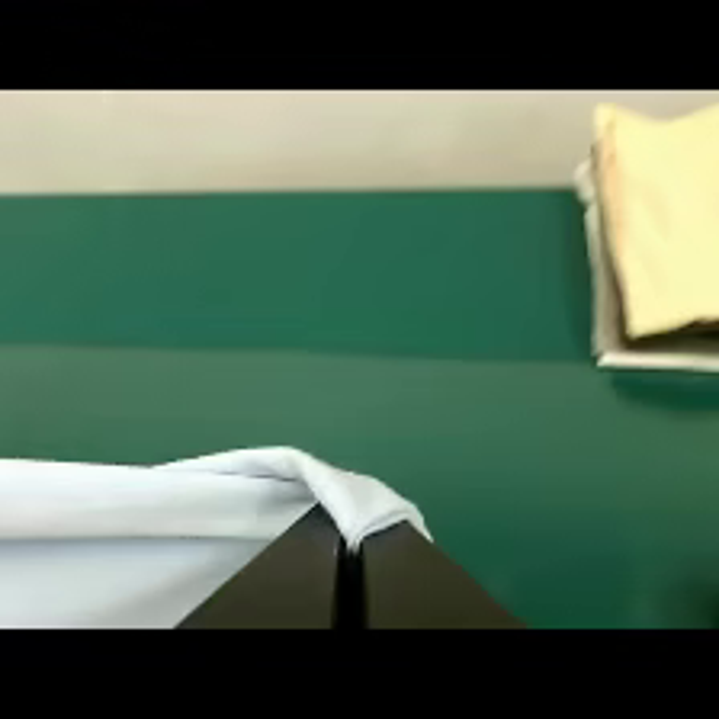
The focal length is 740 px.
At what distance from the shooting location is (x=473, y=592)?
0.385ft

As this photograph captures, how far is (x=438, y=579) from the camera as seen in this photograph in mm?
122

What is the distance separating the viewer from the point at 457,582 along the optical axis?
0.121m
